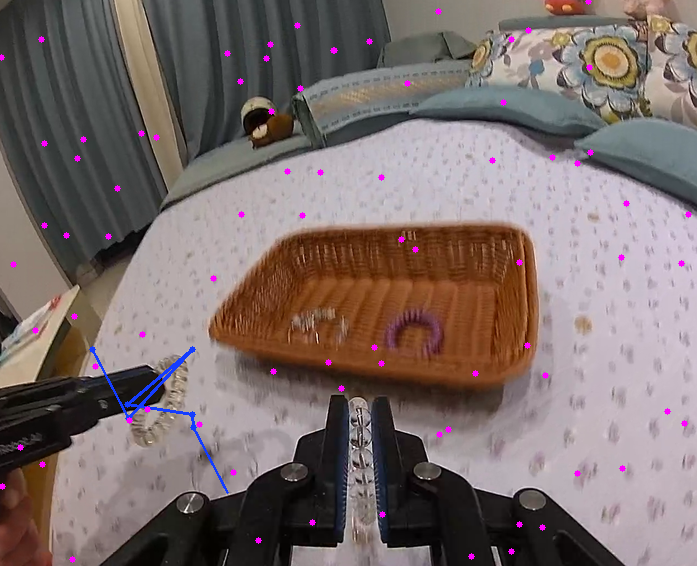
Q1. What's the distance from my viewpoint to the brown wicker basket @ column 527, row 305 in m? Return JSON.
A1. {"value_m": 0.221}

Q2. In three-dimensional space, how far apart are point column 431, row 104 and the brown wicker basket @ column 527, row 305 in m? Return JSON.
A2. {"value_m": 0.995}

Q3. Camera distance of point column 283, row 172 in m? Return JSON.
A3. {"value_m": 0.928}

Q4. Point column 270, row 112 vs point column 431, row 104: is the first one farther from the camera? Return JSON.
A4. {"value": true}

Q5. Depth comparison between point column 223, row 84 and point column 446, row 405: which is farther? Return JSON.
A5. {"value": "point column 223, row 84"}

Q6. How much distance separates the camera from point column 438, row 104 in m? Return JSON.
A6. {"value_m": 0.957}

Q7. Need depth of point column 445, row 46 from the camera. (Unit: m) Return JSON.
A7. {"value_m": 1.412}

